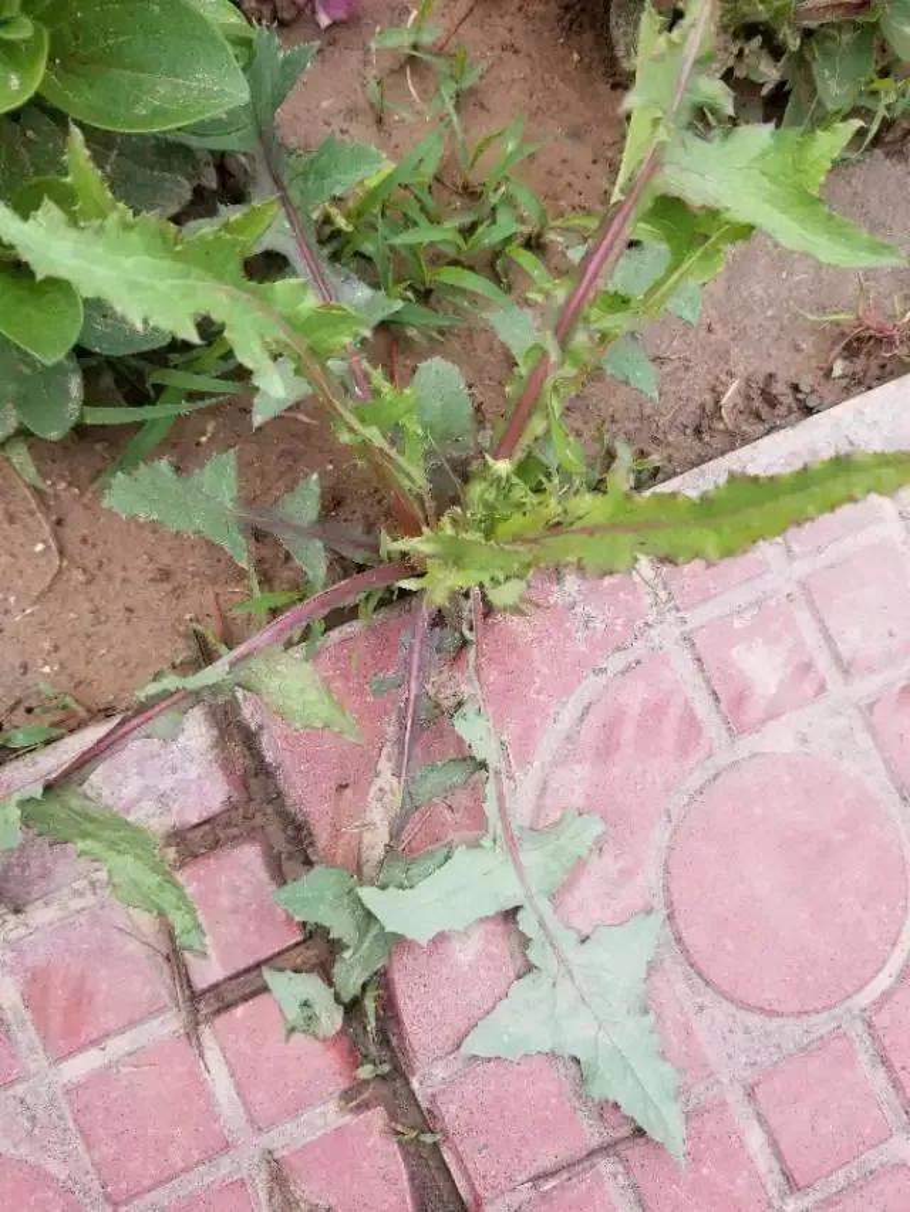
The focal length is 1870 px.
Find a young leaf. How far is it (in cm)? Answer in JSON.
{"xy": [590, 1018], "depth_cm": 63.2}
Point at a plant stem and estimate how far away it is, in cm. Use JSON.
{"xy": [233, 659], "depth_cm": 60.2}
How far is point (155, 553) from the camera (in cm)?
67.9
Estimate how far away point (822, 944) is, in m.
0.658
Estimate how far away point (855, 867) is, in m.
0.661
